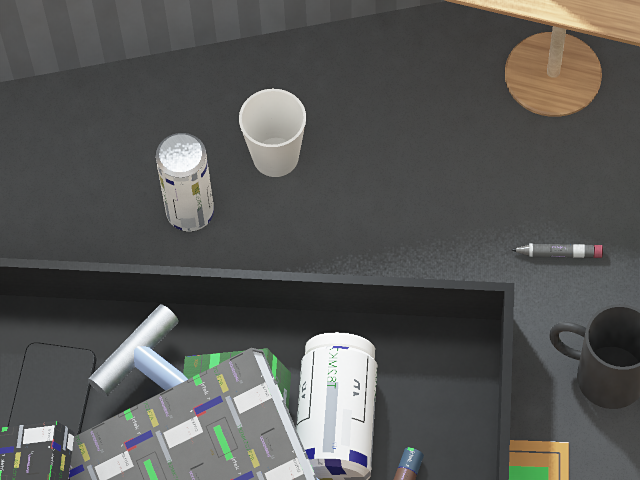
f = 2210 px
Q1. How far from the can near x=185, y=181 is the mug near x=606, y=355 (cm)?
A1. 48 centimetres

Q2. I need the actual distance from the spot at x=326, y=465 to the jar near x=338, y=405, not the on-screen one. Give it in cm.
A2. 6 centimetres

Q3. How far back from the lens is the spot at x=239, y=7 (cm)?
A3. 247 centimetres

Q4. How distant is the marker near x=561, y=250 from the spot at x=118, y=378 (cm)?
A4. 50 centimetres

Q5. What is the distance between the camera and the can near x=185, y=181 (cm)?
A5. 231 centimetres

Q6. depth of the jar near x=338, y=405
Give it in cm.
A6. 223 centimetres

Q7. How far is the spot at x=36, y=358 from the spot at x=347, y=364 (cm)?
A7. 34 centimetres

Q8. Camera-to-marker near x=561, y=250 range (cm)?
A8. 238 centimetres

